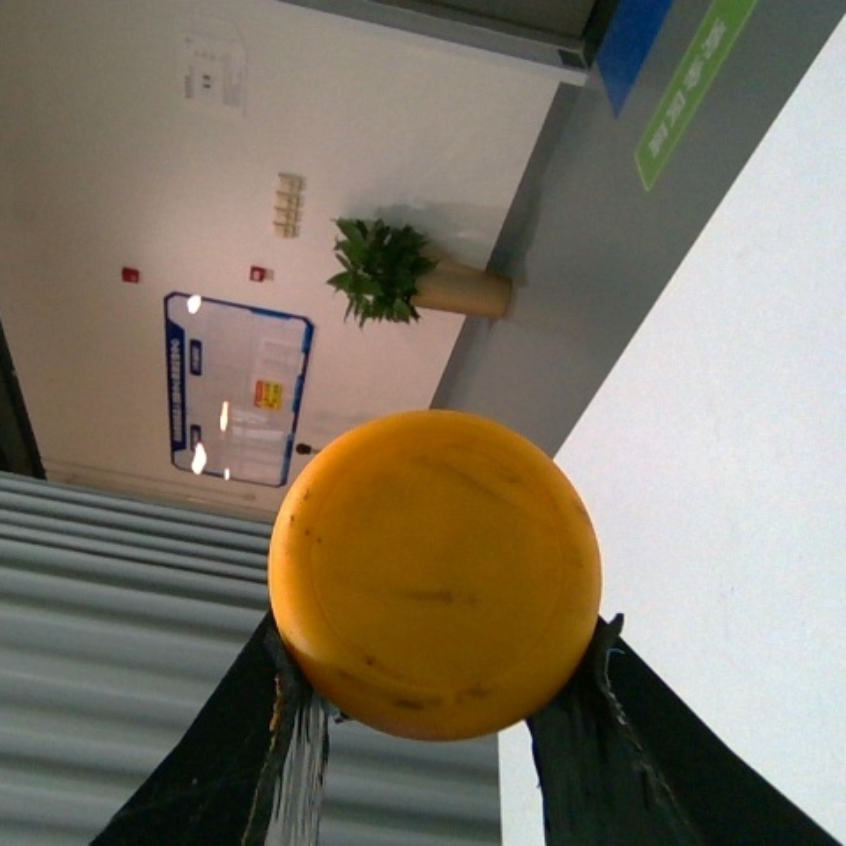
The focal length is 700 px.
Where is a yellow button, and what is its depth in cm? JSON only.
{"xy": [432, 571], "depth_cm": 7.6}
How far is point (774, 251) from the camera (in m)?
0.436
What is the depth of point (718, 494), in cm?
45.0
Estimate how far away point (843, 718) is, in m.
0.323
